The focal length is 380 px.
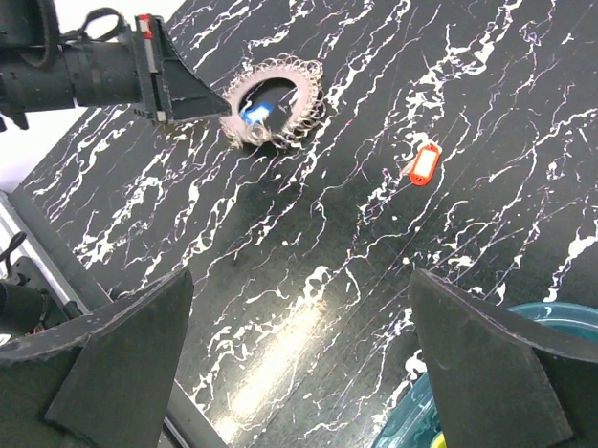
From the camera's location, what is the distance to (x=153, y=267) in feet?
1.584

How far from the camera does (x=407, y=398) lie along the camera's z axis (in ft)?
0.902

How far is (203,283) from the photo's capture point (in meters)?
0.450

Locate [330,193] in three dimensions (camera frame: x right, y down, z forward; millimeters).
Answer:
(37, -36, 438)

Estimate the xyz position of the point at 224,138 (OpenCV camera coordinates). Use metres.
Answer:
(-0.104, -0.119, 0.525)

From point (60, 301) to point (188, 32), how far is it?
1.553 ft

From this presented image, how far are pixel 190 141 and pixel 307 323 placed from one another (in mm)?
317

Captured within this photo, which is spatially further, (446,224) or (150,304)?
(446,224)

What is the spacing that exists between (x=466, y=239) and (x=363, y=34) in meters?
0.321

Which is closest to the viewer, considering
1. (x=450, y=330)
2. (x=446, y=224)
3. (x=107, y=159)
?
(x=450, y=330)

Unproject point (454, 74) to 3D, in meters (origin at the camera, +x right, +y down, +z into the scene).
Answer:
(0.185, -0.178, 0.443)

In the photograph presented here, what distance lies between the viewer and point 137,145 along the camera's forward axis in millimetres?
578

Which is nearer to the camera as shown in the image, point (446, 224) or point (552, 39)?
point (446, 224)

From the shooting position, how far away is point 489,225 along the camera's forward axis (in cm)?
36.6

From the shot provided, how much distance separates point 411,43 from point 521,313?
37.2 centimetres

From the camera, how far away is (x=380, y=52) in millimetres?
492

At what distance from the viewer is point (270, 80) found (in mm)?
538

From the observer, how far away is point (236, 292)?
1.412ft

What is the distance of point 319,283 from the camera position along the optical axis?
0.402m

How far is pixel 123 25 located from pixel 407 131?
0.310 meters

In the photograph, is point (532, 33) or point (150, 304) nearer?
point (150, 304)

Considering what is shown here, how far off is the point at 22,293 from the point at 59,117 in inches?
14.59

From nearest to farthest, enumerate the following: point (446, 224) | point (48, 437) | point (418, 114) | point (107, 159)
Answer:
1. point (48, 437)
2. point (446, 224)
3. point (418, 114)
4. point (107, 159)
